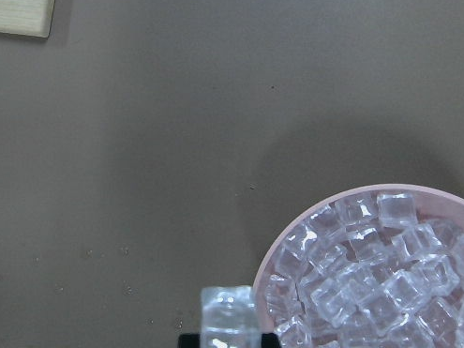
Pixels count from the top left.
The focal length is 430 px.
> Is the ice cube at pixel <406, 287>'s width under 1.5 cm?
no
